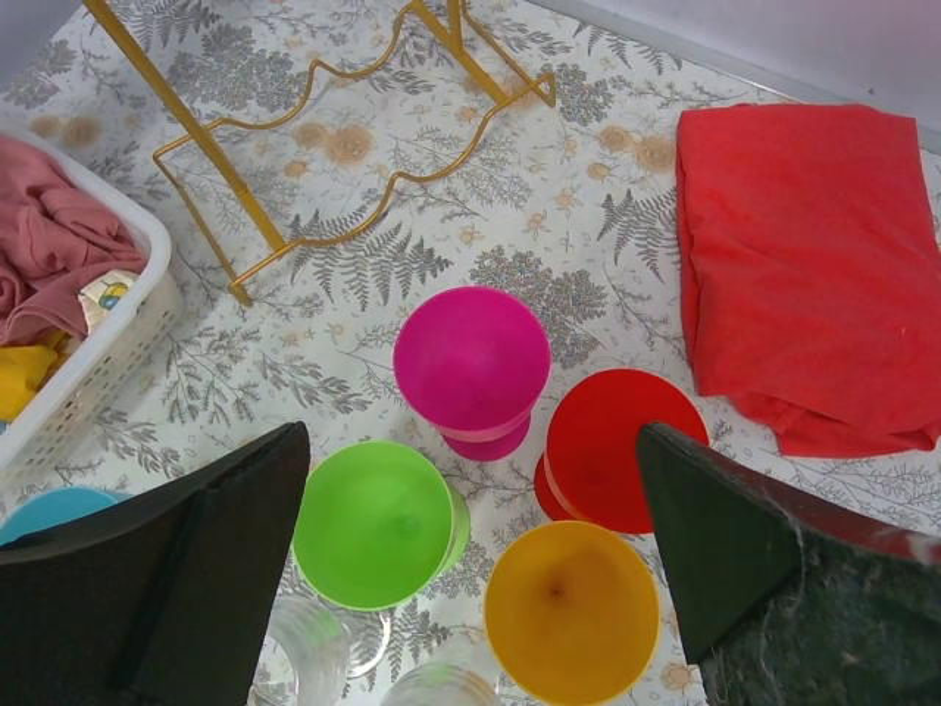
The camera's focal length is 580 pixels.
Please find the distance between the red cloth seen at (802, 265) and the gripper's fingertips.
About 41.1 centimeters straight-line.

